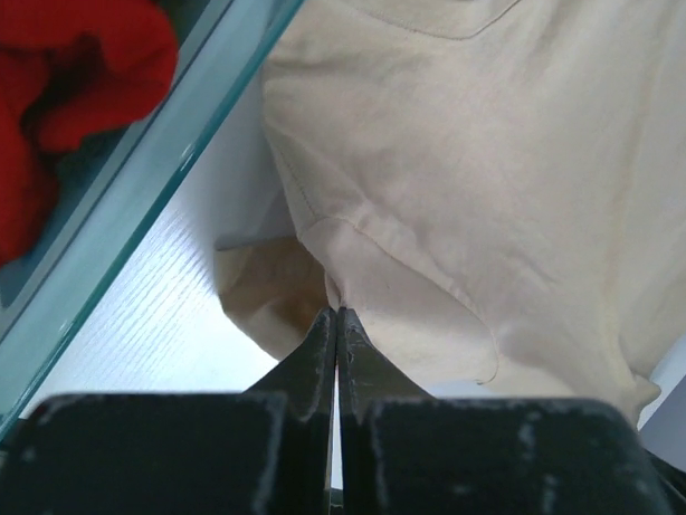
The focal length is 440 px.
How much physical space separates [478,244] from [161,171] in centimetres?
23.0

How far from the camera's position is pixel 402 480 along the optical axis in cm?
3.0

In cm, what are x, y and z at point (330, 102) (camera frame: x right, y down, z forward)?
(-0.7, -7.6, 21.2)

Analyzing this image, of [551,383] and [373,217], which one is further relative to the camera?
[551,383]

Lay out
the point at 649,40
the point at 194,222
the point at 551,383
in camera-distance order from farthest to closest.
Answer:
the point at 551,383
the point at 649,40
the point at 194,222

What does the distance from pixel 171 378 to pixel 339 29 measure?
194 millimetres

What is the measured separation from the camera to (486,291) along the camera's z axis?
0.32 meters

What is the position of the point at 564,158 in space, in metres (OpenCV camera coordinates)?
(0.159, -0.072, 0.315)

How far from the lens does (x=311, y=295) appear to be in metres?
0.23

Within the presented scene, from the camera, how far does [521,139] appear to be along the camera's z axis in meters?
0.28

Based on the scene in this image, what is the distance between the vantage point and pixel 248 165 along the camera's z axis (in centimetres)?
20.3

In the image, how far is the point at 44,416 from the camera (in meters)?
0.03

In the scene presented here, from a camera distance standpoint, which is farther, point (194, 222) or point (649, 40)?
point (649, 40)

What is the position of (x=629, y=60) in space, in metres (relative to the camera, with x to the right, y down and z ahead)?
(0.202, -0.138, 0.307)

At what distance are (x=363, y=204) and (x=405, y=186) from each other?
29 mm

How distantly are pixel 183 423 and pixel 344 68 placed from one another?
205mm

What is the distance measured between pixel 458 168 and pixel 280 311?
137mm

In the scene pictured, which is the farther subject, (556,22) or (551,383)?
(551,383)

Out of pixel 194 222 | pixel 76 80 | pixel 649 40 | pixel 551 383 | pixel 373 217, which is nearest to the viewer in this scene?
pixel 76 80

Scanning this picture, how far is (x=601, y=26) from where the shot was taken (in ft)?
0.92

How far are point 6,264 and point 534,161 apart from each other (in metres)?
0.30

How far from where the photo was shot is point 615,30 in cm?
28.8

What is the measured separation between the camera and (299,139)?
210mm
